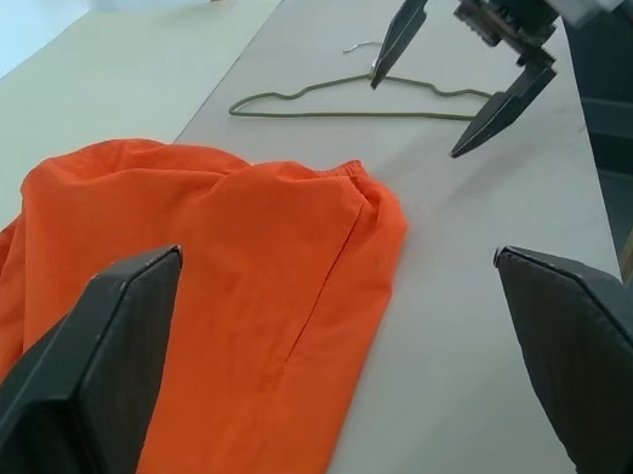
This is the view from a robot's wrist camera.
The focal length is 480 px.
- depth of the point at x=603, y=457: 71 millimeters
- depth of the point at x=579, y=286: 78 millimeters
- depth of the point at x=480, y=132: 367 millimeters
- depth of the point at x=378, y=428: 259 millimeters
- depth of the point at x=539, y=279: 91 millimeters
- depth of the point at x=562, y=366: 82 millimeters
